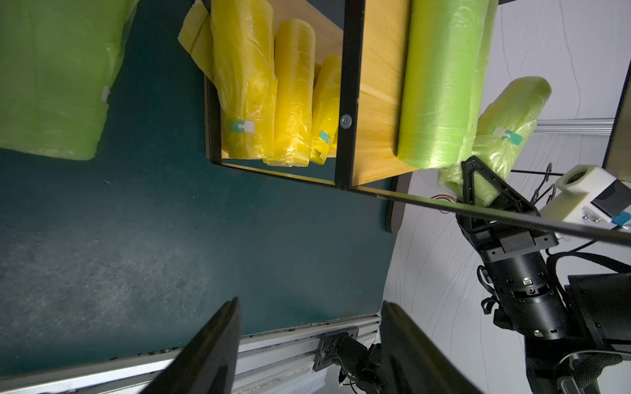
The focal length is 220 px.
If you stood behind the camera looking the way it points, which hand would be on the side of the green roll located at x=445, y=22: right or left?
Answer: right
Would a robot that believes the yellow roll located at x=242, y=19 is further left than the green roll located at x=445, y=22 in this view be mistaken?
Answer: no
